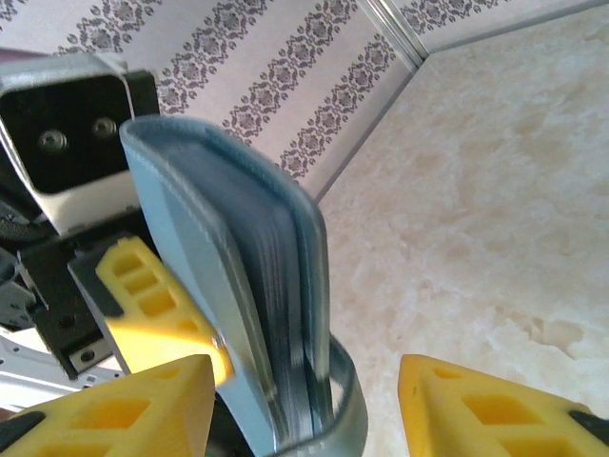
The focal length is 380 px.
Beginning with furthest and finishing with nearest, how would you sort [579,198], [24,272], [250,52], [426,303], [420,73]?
[420,73], [250,52], [426,303], [579,198], [24,272]

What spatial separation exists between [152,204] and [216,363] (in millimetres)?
49

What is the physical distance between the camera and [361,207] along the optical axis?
0.638 m

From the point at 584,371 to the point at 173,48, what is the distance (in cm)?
72.6

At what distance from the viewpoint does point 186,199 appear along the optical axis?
0.080m

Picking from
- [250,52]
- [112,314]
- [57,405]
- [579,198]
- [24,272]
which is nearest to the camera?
[57,405]

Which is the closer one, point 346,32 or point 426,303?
point 426,303

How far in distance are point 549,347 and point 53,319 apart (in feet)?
1.121

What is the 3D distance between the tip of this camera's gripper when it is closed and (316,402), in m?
0.009

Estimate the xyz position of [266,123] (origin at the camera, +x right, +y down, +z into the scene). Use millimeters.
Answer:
(-76, -220, 755)

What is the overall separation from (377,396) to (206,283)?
0.354 meters

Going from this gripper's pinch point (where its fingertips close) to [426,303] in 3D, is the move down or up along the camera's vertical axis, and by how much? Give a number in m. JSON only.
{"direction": "down", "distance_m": 0.044}

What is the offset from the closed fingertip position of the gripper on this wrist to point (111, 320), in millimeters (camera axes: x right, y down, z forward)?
(-61, -8, 22)

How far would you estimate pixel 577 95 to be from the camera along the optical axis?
43.0cm

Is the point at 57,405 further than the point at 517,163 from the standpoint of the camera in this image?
No

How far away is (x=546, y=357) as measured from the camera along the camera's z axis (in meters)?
0.299

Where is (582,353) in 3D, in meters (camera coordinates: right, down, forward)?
(0.212, 0.092, 0.282)

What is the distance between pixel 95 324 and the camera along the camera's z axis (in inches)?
6.44

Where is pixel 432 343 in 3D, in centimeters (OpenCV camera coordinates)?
(13.1, 11.4, 38.4)

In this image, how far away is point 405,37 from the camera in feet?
2.633

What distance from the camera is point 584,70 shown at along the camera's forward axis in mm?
444

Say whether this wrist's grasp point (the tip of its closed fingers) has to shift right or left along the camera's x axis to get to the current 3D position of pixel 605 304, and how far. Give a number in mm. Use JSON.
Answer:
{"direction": "right", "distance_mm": 235}

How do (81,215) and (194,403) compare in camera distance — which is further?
(81,215)

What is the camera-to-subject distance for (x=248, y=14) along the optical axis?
2.281 ft

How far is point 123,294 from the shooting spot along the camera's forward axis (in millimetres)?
124

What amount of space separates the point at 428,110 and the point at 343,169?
0.647 feet

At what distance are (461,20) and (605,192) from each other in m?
0.498
